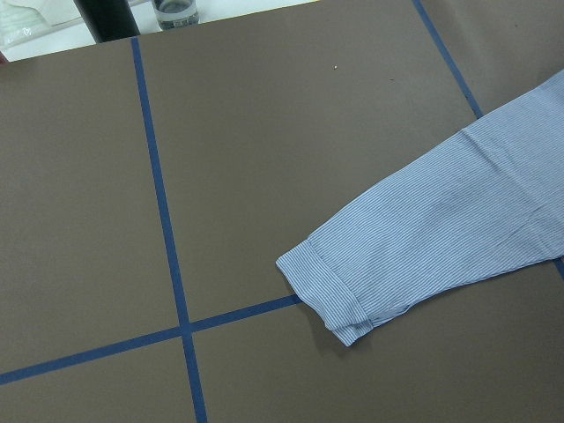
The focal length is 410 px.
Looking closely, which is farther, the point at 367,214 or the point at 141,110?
the point at 141,110

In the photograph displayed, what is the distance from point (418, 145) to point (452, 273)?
0.524 ft

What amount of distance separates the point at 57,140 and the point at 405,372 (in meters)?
0.469

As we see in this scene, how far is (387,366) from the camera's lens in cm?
40.0

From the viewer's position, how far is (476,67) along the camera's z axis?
0.542 metres

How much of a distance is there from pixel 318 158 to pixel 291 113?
2.81 inches

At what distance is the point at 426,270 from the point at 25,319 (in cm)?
41.5

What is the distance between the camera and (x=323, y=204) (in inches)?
18.29

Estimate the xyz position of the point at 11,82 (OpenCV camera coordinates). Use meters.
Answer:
(-0.350, -0.170, 0.525)

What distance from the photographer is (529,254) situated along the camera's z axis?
44.3 cm

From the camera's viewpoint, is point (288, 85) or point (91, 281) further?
point (288, 85)

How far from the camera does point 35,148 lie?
0.488 m

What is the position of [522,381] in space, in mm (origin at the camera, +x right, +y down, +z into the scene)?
(232, 162, 395)

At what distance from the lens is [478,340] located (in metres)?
0.409

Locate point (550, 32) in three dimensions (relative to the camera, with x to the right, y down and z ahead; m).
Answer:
(0.373, -0.253, 0.567)

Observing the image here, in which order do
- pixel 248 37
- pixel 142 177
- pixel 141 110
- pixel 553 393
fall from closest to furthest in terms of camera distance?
pixel 553 393, pixel 142 177, pixel 141 110, pixel 248 37

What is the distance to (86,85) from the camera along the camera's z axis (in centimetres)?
52.4

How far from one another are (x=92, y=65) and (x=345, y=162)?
355 millimetres

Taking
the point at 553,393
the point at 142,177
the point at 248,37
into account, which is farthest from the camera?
the point at 248,37

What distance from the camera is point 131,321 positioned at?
16.27 inches

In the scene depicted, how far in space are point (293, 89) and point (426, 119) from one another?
0.557 ft

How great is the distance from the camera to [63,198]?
46.4 centimetres

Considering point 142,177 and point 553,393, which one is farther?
point 142,177
